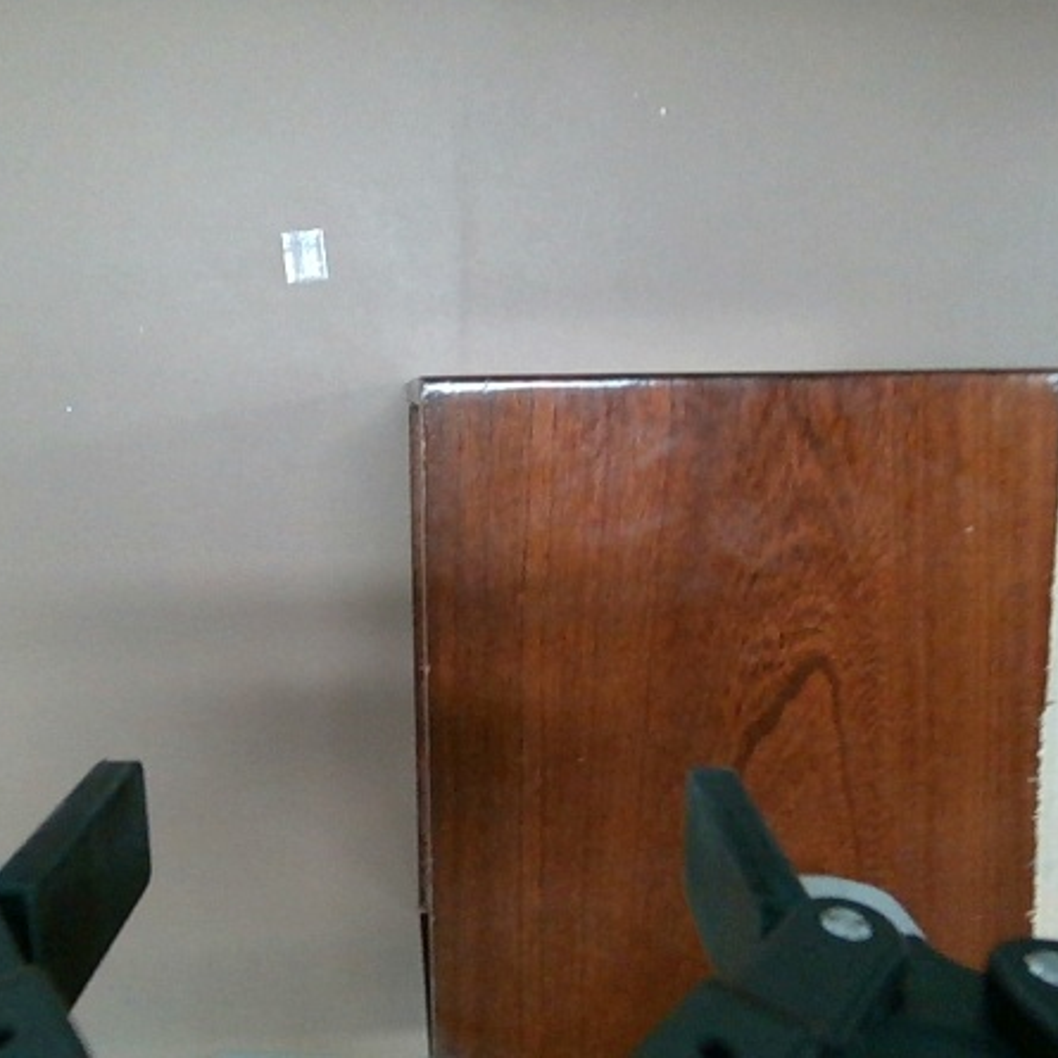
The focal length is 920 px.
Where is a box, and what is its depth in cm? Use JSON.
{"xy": [728, 704], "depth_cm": 36.8}
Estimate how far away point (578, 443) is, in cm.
35.2
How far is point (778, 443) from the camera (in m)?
0.357
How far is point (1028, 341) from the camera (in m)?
0.571
